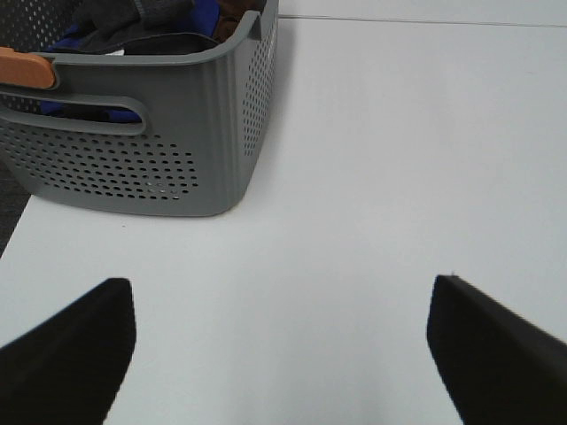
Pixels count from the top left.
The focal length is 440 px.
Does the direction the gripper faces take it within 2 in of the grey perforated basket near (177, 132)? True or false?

false

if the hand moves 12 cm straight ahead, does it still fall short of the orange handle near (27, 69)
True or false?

true

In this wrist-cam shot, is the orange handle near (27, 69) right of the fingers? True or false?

false

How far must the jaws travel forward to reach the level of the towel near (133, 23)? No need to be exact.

41 cm

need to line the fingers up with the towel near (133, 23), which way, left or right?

left

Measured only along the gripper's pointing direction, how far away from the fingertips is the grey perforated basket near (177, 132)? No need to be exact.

24 cm

